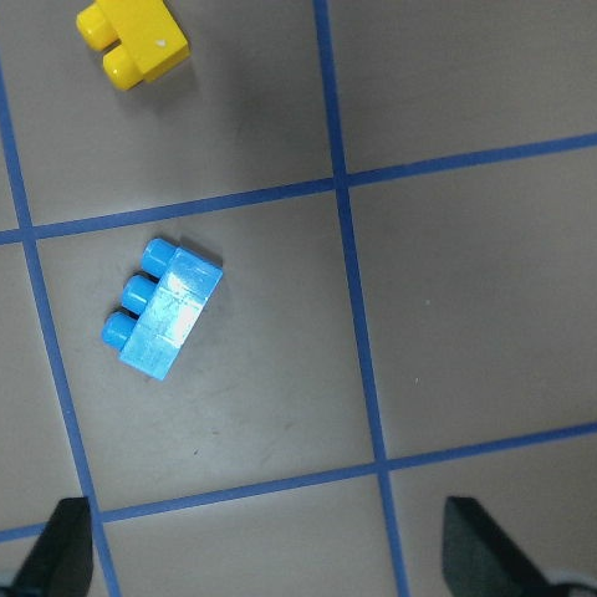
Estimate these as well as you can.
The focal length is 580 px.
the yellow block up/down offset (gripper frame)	20.1 cm up
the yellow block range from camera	38.6 cm
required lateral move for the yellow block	left
